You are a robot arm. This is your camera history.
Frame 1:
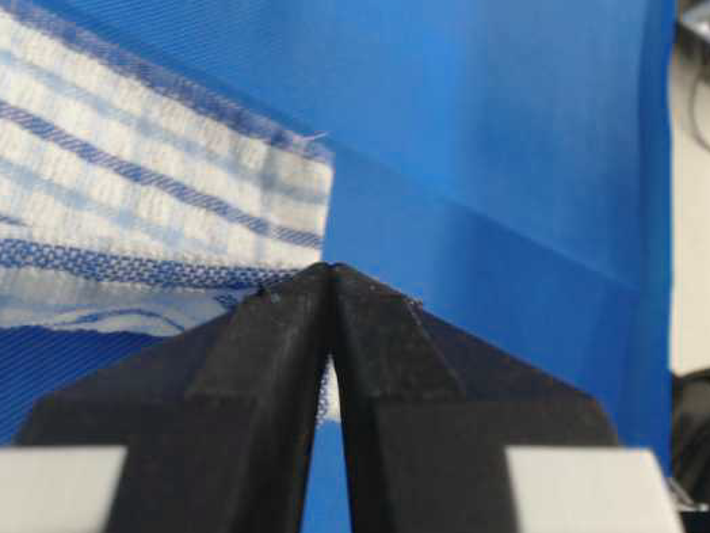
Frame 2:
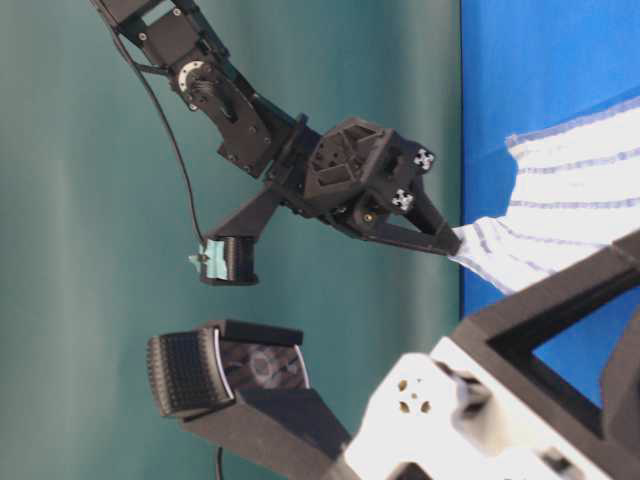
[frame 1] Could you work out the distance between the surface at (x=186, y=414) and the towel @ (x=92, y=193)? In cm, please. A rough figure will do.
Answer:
about 15 cm
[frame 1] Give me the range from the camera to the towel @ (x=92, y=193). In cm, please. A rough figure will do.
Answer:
about 22 cm
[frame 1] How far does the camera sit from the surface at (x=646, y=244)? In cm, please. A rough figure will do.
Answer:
about 37 cm
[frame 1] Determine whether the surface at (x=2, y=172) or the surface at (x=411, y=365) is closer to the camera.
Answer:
the surface at (x=411, y=365)
